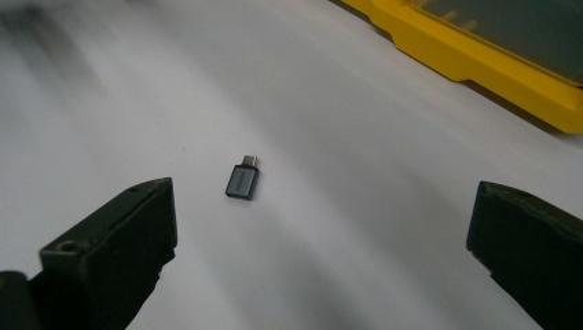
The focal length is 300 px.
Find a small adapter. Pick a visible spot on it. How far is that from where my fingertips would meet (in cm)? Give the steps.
Where the fingertips would meet: pixel (314, 182), depth ≈ 11.2 cm
Small adapter: pixel (245, 172), depth ≈ 17.0 cm
Ahead = object depth - fingertip depth = 17.0 - 11.2 = 5.8 cm
Right of the fingertips ≈ -3.5 cm
Down from the fingertips ≈ -0.2 cm
Straight-line distance = √(ahead² + right² + down²) = √(5.8² + (-3.5)² + (-0.2)²) = 6.8 cm
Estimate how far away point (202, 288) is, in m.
0.15
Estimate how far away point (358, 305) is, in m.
0.14
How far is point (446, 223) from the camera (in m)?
0.15
